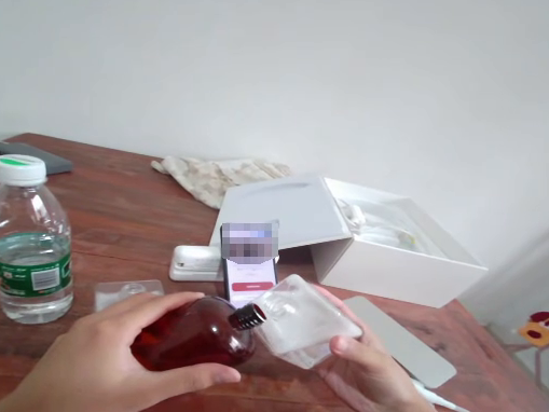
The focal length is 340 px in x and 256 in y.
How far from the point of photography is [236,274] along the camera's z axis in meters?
0.421

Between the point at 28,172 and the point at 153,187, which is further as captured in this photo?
the point at 153,187

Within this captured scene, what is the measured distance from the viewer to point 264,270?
1.436 ft

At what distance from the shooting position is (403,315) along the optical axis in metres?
0.519

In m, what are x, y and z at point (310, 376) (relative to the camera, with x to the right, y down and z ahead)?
(0.040, 0.245, 0.340)

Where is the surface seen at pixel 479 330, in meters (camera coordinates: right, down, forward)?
(0.319, 0.259, 0.527)

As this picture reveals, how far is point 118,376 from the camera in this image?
7.20 inches

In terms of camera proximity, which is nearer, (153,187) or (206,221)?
(206,221)

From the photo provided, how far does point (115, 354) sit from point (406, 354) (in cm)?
35.4

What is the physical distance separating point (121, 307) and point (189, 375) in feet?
0.249

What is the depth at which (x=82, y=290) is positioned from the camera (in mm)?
370

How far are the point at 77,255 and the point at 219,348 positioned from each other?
1.029ft

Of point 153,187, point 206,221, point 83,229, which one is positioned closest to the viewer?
point 83,229

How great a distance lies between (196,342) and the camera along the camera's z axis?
222 millimetres

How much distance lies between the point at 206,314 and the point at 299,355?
0.338ft

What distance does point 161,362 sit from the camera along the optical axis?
22.3cm

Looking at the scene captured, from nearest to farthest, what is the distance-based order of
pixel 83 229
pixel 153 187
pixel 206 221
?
pixel 83 229
pixel 206 221
pixel 153 187

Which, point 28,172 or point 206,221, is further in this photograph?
point 206,221

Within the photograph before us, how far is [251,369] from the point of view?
1.095ft

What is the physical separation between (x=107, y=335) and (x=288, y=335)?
0.129m

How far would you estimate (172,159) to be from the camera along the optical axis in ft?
2.650

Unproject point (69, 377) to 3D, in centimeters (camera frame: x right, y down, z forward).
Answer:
(-12.1, 13.5, 17.4)

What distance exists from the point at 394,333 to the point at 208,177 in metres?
0.539
